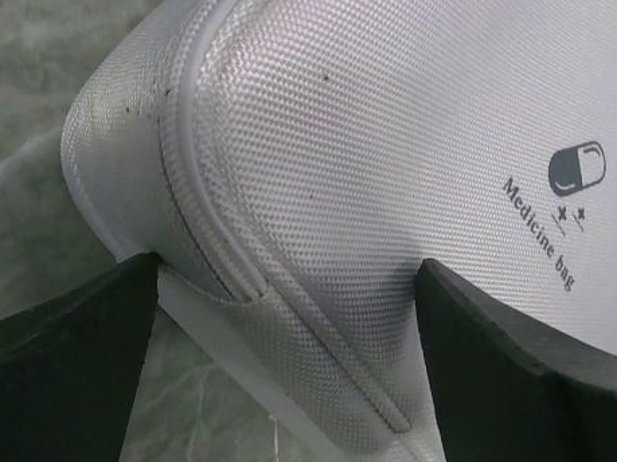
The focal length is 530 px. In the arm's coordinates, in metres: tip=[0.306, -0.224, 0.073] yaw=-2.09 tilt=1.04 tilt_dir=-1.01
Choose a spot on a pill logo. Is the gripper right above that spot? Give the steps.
Pill logo: pixel (578, 168)
Where the gripper would land: (285, 267)
Gap right in the image ~ 0.110 m
Gap up in the image ~ 0.032 m
Image right, in the arm's axes = (cos(yaw), sin(yaw)) = (cos(-2.09), sin(-2.09)) = (-0.496, -0.868)
Image up, in the arm's axes = (-sin(yaw), cos(yaw)) = (0.868, -0.496)
Move = gap right * image right + gap up * image up = 0.110 * (-0.496, -0.868) + 0.032 * (0.868, -0.496) = (-0.027, -0.111) m
Target = tip + move = (0.306, -0.224) + (-0.027, -0.111) = (0.279, -0.335) m
Distance to move = sqrt((-0.027)**2 + (-0.111)**2) = 0.114 m
Lined up (within 0.02 m)? 0.114 >= 0.02, so no
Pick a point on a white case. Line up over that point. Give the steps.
White case: pixel (422, 67)
Where the gripper would land: (285, 267)
Gap right in the image ~ 0.023 m
Gap up in the image ~ 0.055 m
Image right, in the arm's axes = (cos(yaw), sin(yaw)) = (cos(-2.09), sin(-2.09)) = (-0.496, -0.868)
Image up, in the arm's axes = (-sin(yaw), cos(yaw)) = (0.868, -0.496)
Move = gap right * image right + gap up * image up = 0.023 * (-0.496, -0.868) + 0.055 * (0.868, -0.496) = (0.036, -0.047) m
Target = tip + move = (0.306, -0.224) + (0.036, -0.047) = (0.342, -0.271) m
Distance to move = sqrt(0.036**2 + (-0.047)**2) = 0.059 m
Lined up to begin with (within 0.02 m)? 0.059 >= 0.02, so no
